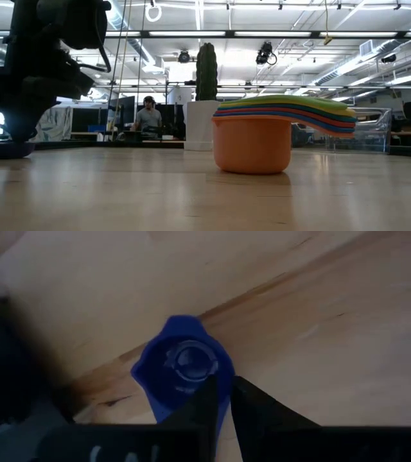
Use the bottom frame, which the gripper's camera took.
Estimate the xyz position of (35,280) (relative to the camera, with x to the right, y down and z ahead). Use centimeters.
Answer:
(-11.3, -4.5, 13.6)

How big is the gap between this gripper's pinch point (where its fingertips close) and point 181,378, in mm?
30

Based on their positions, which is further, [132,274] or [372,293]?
[132,274]

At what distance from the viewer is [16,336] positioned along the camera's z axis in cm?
15.3

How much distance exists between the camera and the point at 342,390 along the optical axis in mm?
122

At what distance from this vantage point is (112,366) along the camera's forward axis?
0.148 metres

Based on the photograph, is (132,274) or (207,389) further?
(132,274)

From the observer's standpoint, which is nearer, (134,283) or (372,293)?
(372,293)

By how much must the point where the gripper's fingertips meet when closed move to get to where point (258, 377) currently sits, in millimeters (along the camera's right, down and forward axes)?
(22, -1, 19)

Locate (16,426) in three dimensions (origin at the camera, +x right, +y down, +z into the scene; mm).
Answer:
(-136, 56, 147)

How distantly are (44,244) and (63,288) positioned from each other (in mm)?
27

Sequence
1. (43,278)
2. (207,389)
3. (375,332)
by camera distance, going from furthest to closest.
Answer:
(43,278)
(375,332)
(207,389)

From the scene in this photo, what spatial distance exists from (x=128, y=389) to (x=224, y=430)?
7.6 centimetres

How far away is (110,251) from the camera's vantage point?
12.0 cm

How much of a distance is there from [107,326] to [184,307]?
5.5cm

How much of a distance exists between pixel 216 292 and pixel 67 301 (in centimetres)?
10.0

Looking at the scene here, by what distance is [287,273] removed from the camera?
0.106 meters

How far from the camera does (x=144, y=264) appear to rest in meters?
0.119

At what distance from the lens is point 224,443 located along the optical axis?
0.152 meters

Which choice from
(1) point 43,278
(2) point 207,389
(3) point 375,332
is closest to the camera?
(2) point 207,389

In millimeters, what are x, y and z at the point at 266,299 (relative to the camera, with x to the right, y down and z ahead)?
(32, -27, 112)

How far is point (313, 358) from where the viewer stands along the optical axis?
0.118 metres

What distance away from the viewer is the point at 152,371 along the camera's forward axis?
121 mm

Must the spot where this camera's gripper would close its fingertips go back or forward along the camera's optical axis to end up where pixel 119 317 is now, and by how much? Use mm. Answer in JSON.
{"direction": "forward", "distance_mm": 24}

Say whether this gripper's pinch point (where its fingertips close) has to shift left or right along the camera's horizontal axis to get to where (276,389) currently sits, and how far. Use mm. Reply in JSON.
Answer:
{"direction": "right", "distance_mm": 34}

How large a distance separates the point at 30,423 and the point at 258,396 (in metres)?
0.167

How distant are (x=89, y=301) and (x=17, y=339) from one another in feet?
0.229
